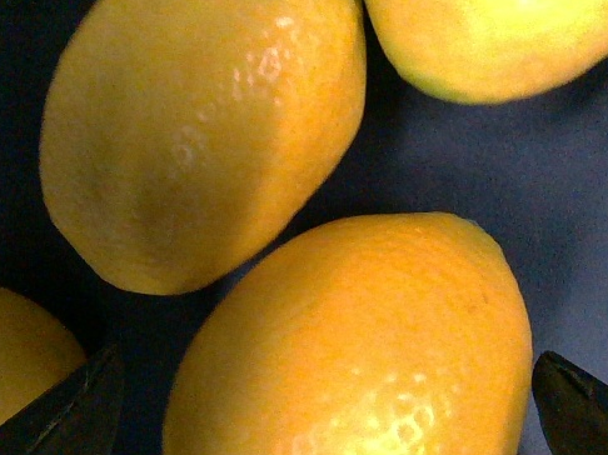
Can you tell me which is farther away, the point at (x=398, y=138) or the lemon @ (x=349, y=386)? -> I think the point at (x=398, y=138).
Compute the depth of the point at (x=488, y=211) in camera coordinates. [mm] -> It's about 121 millimetres away.
What's the depth to the point at (x=397, y=28), in mm? -> 84 millimetres from the camera.
Tell me how much more distant the point at (x=541, y=308) is than the point at (x=215, y=428). [mm] -> I'd say 45 millimetres.
If I'm looking through this camera, how far away is the point at (x=313, y=64), in mm? -> The camera is 84 millimetres from the point at (x=313, y=64).
